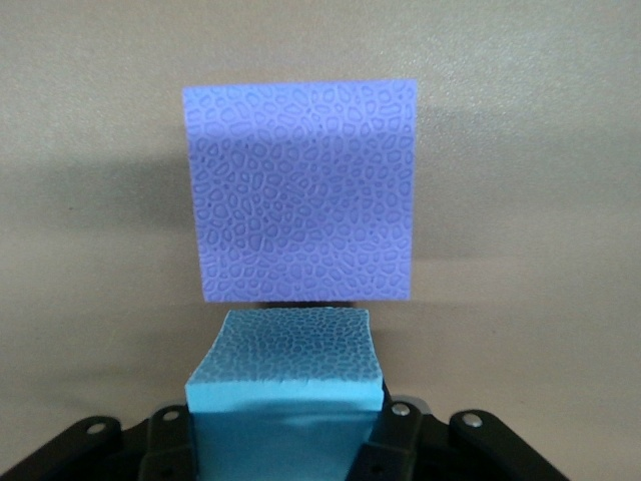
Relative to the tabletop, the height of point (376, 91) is 6.6 cm.
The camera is 16.7 cm above the tabletop.
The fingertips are 2.3 cm off the tabletop.
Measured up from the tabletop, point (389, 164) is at 6.4 cm.
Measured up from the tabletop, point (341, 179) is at 6.3 cm.
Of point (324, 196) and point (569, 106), point (324, 196) is higher.
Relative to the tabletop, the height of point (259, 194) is 6.3 cm.
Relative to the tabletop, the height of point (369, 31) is 0.0 cm.
